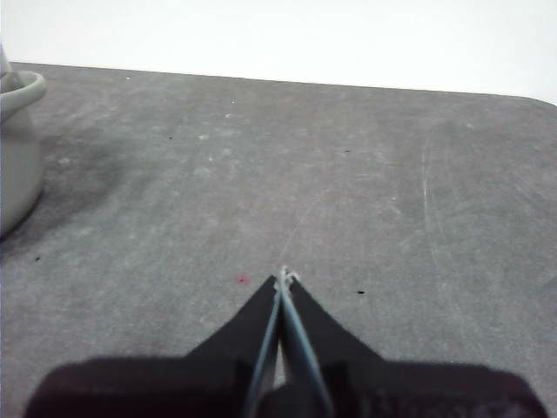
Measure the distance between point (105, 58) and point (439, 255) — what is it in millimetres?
700

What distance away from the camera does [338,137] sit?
0.534 metres

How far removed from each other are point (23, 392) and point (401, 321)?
233 millimetres

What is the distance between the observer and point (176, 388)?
5.2 centimetres

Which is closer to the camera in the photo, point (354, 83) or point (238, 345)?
point (238, 345)

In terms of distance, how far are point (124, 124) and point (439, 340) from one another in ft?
1.517

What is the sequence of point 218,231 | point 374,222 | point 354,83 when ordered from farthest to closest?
point 354,83
point 374,222
point 218,231

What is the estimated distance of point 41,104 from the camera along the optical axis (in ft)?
1.876

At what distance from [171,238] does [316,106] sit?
0.381 m

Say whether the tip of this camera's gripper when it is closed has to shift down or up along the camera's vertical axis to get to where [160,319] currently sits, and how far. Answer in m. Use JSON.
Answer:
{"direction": "down", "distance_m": 0.049}

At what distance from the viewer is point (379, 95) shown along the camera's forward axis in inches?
27.52

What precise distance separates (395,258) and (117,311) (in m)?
0.216

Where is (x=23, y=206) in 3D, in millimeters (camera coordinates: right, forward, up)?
(-211, 317, 1)

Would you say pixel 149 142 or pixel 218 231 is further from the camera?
pixel 149 142

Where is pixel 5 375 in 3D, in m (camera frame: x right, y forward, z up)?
(-0.160, 0.223, -0.096)

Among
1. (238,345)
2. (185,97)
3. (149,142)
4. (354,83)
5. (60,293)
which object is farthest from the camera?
(354,83)

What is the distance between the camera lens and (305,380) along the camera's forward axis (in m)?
0.087

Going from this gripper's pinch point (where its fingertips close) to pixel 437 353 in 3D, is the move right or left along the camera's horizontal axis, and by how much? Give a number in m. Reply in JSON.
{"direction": "right", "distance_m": 0.097}

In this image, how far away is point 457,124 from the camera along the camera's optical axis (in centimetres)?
59.9

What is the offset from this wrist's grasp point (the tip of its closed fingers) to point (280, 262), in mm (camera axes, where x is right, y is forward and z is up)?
(-4, 183, -18)

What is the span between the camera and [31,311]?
0.263 metres

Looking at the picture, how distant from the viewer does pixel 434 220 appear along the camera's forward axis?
1.241ft

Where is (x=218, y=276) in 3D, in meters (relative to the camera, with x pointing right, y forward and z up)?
(-0.051, 0.300, -0.053)

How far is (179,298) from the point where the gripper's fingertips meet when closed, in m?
0.168

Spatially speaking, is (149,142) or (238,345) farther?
(149,142)

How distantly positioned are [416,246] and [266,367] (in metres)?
0.276

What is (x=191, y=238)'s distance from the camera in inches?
13.23
